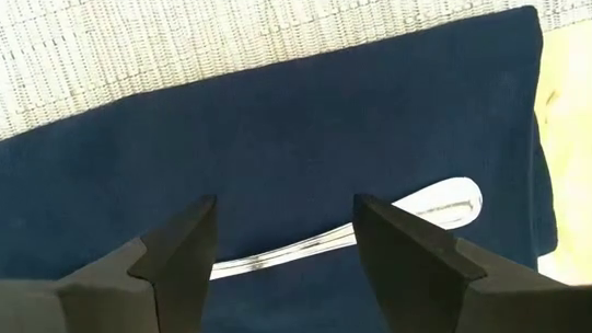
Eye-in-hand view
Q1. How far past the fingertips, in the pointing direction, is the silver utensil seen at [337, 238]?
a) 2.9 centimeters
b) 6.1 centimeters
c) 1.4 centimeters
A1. a) 2.9 centimeters

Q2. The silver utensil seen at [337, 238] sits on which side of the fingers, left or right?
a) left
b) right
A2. b) right

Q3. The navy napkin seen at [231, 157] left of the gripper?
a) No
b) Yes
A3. b) Yes

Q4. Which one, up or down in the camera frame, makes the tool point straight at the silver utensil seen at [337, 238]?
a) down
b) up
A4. a) down

